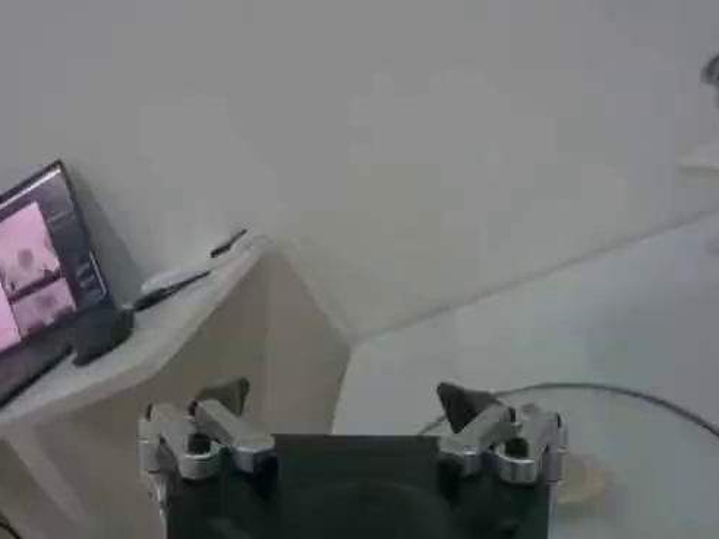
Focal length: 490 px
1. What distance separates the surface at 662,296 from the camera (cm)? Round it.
Somewhere near 50 cm.
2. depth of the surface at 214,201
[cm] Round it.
Close to 69 cm.
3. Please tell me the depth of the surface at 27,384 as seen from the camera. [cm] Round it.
51 cm, roughly.
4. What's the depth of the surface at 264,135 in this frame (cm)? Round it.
It's 65 cm away.
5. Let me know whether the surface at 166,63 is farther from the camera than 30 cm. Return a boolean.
true
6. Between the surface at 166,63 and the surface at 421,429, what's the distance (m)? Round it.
Somewhere around 0.56 m.
